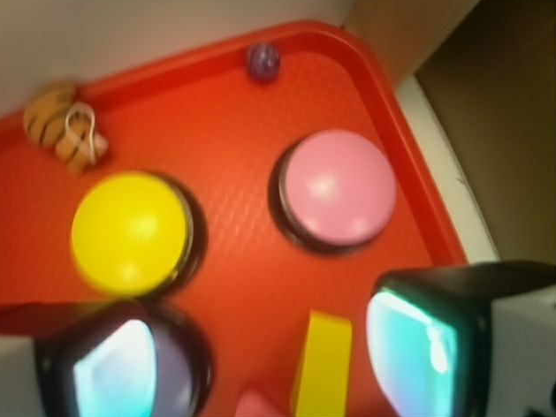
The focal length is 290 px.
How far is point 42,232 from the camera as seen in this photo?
0.188 metres

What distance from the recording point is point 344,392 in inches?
7.00

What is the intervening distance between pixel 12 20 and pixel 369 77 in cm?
23.5

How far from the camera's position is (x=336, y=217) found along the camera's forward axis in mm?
177

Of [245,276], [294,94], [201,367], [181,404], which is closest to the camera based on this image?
[181,404]

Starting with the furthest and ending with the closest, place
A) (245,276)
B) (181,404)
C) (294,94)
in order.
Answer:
(294,94) > (245,276) > (181,404)

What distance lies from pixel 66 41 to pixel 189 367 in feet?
0.688

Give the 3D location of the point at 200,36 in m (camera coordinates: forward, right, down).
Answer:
(0.204, -0.056, -0.124)

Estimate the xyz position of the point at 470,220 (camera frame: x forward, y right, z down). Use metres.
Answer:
(0.233, 0.155, 0.009)

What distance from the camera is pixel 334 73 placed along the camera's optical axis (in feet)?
0.773

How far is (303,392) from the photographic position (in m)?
0.173

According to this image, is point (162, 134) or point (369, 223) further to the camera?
point (162, 134)

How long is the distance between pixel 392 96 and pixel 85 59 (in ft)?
0.719

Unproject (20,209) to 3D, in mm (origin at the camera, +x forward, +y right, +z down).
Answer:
(188, -184, 1)

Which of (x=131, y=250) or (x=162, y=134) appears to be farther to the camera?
(x=162, y=134)

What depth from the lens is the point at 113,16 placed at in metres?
0.164

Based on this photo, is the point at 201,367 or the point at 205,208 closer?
the point at 201,367

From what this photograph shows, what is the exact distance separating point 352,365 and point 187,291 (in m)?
0.123

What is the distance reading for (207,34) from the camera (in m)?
0.205

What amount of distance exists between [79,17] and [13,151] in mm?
114

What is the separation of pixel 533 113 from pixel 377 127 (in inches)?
3.94

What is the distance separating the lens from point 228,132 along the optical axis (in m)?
0.216

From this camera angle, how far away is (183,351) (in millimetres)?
159
